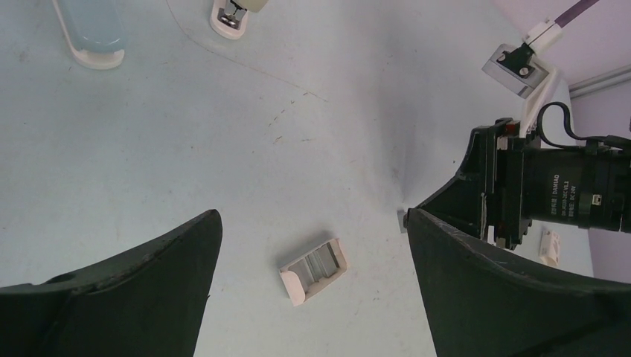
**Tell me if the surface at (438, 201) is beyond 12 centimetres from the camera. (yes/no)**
Yes.

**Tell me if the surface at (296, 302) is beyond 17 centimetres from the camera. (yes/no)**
Yes.

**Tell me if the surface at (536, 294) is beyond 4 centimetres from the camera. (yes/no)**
Yes.

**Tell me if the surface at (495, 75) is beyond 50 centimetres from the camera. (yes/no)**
No.

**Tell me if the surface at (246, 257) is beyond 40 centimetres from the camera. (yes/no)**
No.

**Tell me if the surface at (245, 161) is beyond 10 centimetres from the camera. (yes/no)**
Yes.

